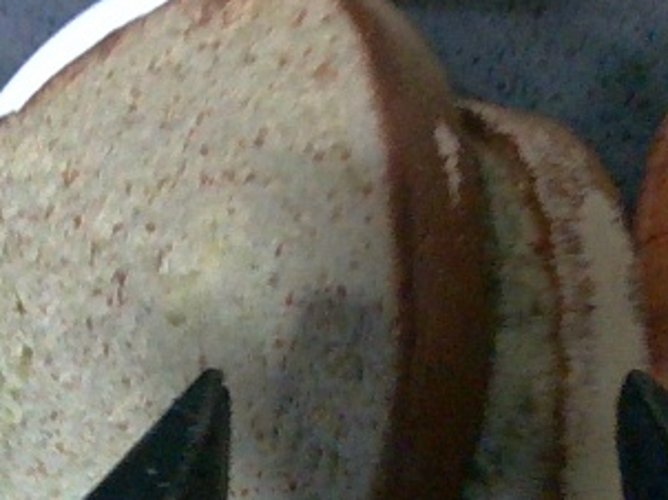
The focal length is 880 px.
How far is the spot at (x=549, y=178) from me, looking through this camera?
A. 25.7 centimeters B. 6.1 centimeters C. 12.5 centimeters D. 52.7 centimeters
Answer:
C
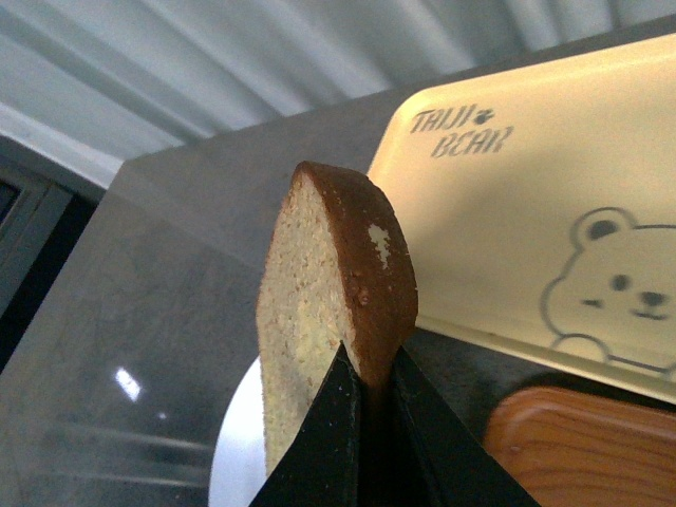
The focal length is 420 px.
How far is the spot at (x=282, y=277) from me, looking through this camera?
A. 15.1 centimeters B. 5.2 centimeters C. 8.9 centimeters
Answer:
A
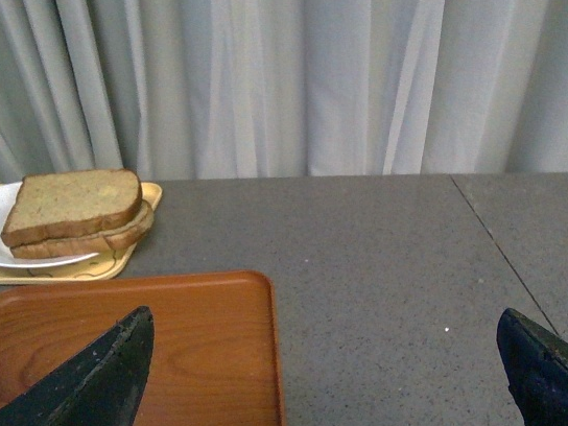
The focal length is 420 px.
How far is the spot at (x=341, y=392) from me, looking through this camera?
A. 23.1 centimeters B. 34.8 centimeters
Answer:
B
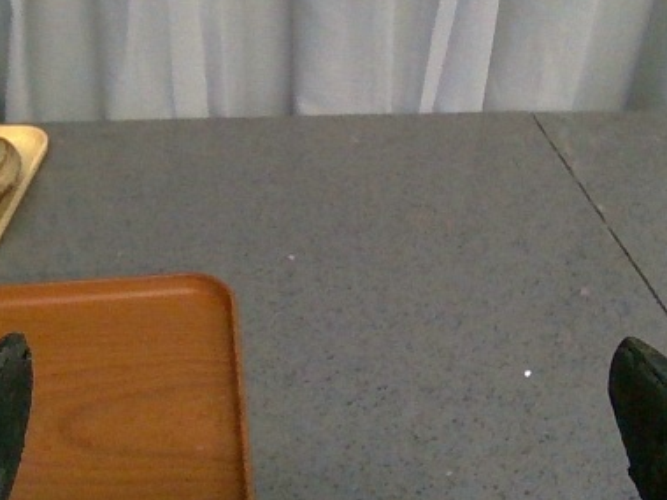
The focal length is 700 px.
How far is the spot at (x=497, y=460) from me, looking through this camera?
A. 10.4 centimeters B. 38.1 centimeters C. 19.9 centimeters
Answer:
B
